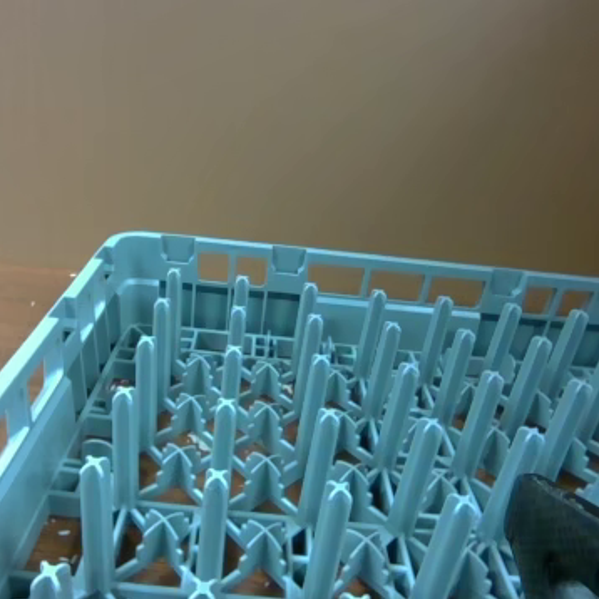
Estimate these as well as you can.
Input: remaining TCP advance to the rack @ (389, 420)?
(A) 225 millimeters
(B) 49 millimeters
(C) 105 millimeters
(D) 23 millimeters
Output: (A) 225 millimeters
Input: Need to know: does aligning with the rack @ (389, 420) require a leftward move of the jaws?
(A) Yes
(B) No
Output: (B) No
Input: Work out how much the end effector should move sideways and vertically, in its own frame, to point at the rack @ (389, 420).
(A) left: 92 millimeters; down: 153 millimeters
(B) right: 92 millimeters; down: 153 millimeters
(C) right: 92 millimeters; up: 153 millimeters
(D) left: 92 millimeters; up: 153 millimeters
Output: (B) right: 92 millimeters; down: 153 millimeters
